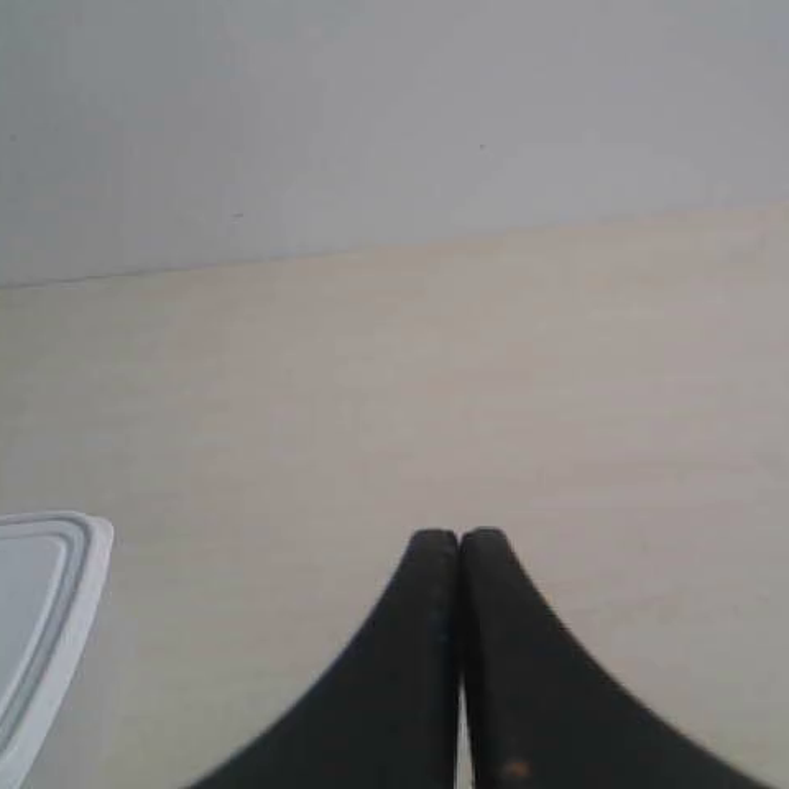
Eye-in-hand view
(1) What left-right shift would put the TCP in line with the white container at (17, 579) in inches? Round it. Digits only. Positive means left.
Solution: +6
(2) How far forward along the approach axis does the white container sit relative to the gripper's fingertips in inches? Round it. Digits only.
Solution: 6
